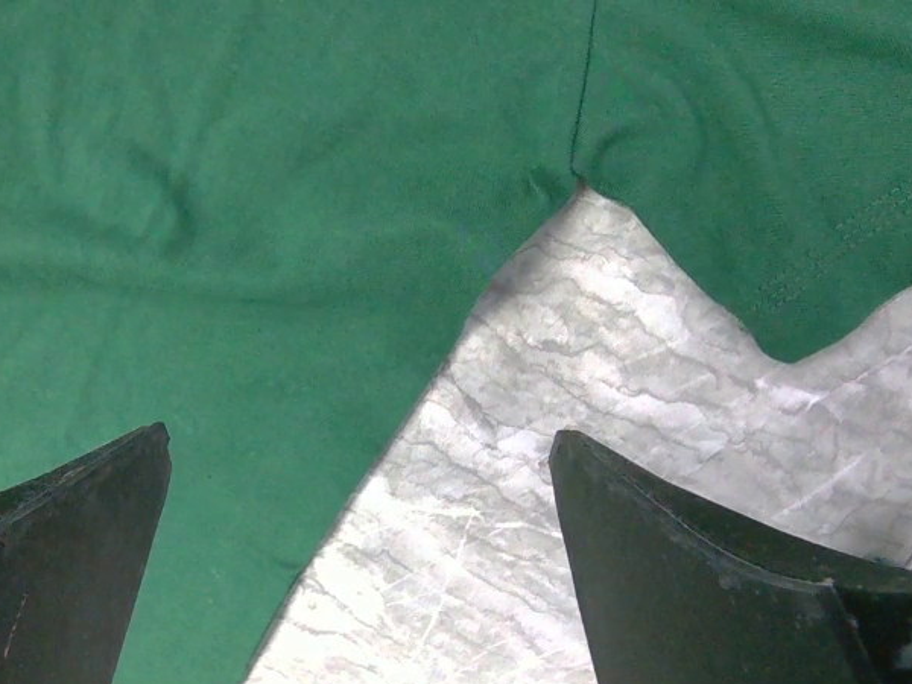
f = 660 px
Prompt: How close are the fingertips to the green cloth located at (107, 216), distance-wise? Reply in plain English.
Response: About 133 millimeters.

